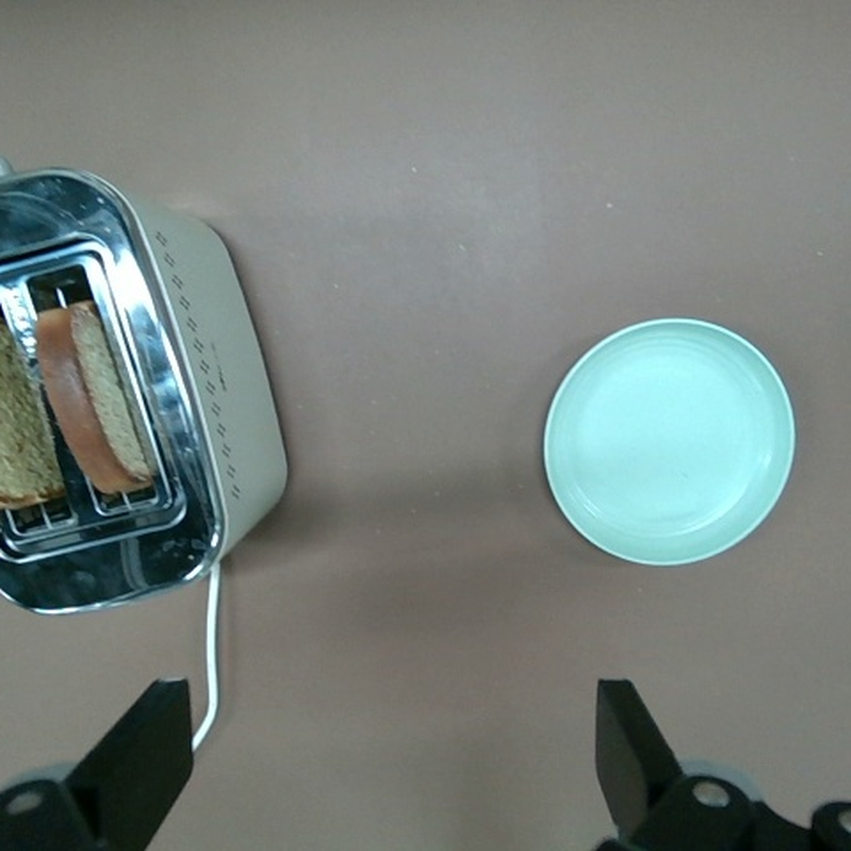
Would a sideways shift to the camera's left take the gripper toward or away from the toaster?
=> Toward
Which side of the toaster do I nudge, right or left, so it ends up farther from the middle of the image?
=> Right
